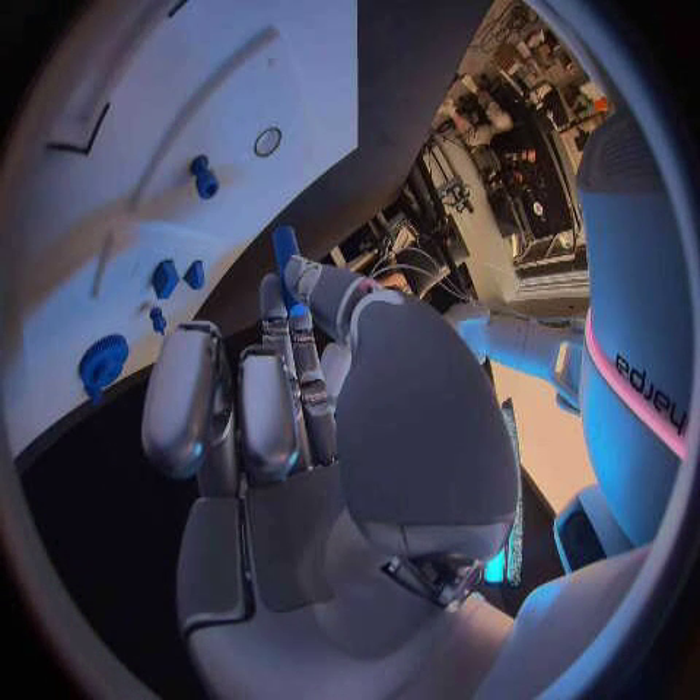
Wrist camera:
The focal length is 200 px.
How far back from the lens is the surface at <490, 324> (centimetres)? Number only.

37.7

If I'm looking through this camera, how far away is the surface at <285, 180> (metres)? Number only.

0.159

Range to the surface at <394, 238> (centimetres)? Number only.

122.2

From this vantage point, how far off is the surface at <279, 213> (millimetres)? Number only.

207

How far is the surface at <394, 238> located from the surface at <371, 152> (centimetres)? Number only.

112.4

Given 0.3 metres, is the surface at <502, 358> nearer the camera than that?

nope

